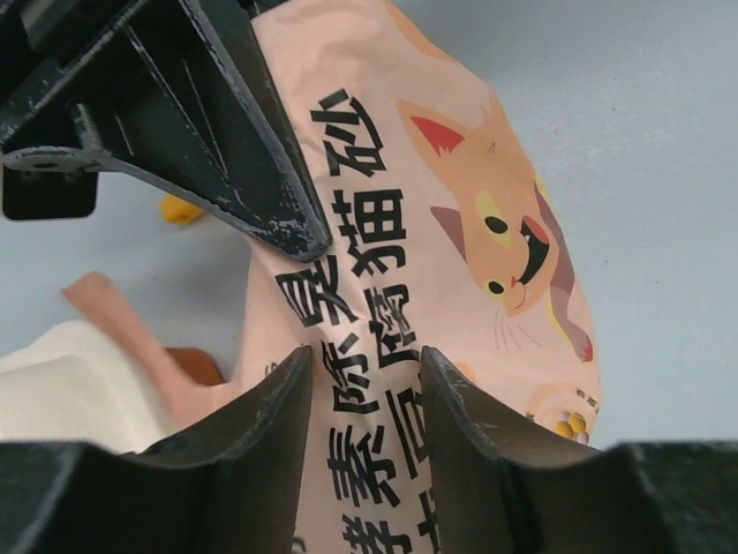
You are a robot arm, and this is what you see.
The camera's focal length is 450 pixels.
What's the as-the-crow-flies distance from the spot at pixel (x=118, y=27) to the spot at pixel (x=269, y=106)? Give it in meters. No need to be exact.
Just about 0.05 meters.
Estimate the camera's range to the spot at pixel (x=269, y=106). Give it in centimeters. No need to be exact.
It's about 12 centimeters away.
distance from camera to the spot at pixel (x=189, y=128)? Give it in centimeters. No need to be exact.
Depth: 13 centimeters.
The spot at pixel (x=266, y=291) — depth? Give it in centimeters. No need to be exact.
14 centimeters.
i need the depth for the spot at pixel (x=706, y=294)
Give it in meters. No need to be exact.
It's roughly 0.25 meters from the lens.
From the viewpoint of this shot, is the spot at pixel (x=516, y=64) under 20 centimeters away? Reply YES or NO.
NO.
